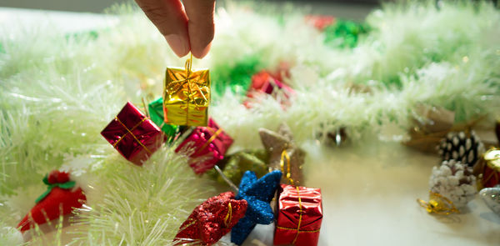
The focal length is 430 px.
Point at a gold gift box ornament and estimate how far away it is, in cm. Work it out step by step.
Position in the image: (187, 96)
Opposite edges: (186, 125), (191, 54)
Apparent size = √((191 - 186)² + (125 - 54)²) = 71 px
Physical size ≈ 3.9 cm
Depth = focal length × physical size / apparent size = 430 × 3.9 / 71 = 23.6 cm
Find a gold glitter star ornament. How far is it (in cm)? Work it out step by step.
Position in the image: (286, 147)
Opposite edges: (265, 128), (302, 183)
Apparent size = √((302 - 265)² + (183 - 128)²) = 66 px
Physical size ≈ 4.0 cm
Depth = focal length × physical size / apparent size = 430 × 4.0 / 66 = 26.1 cm
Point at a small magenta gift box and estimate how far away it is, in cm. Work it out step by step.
Position in the image: (133, 134)
Opposite edges: (115, 117), (152, 153)
Apparent size = √((152 - 115)² + (153 - 117)²) = 52 px
Physical size ≈ 2.8 cm
Depth = focal length × physical size / apparent size = 430 × 2.8 / 52 = 23.2 cm
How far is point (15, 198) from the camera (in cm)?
24.4
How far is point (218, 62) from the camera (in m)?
0.36
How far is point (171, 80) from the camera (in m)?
0.24
